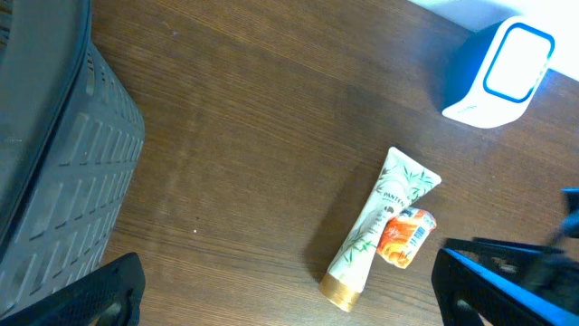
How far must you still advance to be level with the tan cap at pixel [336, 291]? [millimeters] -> 180 mm
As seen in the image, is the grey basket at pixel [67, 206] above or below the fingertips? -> above
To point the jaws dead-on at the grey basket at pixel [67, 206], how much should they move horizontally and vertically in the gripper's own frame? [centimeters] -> 12.5 cm to the left and 2.1 cm down
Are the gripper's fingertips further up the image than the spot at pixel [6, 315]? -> yes
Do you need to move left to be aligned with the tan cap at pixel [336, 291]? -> no
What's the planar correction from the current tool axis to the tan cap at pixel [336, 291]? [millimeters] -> 57 mm to the right and 221 mm down
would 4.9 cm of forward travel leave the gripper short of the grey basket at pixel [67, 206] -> yes
